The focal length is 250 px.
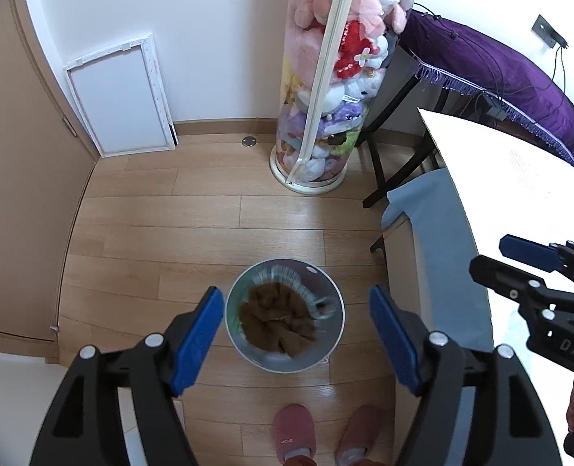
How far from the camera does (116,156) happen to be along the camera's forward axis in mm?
876

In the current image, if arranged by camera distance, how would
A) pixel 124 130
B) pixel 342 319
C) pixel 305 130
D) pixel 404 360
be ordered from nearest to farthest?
1. pixel 404 360
2. pixel 342 319
3. pixel 305 130
4. pixel 124 130

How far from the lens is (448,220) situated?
37.6 cm

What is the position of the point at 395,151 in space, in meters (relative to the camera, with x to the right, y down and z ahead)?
(0.470, -0.353, 0.985)

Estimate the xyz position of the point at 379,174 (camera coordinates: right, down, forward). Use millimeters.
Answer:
(316, -199, 804)

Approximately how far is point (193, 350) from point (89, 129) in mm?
1115

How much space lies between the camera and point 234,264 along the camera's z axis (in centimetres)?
74.5

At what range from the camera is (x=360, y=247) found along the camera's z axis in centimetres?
79.5

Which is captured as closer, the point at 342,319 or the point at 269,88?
the point at 342,319

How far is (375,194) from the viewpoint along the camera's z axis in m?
0.798

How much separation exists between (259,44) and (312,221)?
59.5 cm

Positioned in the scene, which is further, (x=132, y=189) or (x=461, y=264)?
(x=132, y=189)

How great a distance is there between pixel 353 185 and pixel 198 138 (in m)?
0.640

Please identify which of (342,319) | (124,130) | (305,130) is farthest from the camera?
(124,130)

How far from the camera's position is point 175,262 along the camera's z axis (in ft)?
2.405

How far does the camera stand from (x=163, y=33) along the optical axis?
508 mm

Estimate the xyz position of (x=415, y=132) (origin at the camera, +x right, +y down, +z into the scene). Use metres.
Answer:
(0.554, -0.433, 0.924)

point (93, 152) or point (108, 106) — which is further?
point (93, 152)

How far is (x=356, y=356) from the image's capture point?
25.88 inches

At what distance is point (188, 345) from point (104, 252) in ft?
2.901

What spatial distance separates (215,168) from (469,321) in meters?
0.877

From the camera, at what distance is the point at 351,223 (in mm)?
827

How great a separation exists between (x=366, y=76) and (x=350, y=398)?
0.868m
